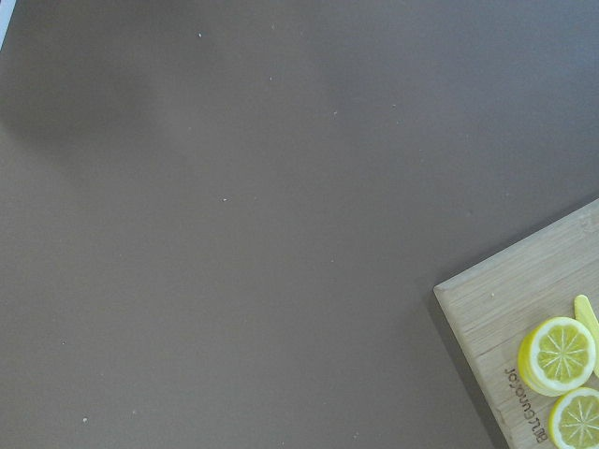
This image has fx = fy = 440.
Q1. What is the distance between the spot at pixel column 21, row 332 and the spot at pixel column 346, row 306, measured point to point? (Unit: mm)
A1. 251 mm

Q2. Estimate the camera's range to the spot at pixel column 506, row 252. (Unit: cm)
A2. 36.3 cm

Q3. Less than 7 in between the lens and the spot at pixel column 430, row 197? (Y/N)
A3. N

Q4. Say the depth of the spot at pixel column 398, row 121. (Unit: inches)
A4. 14.4 in

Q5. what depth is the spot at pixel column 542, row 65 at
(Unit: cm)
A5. 38.1 cm

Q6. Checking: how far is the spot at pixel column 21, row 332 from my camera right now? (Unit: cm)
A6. 32.9 cm

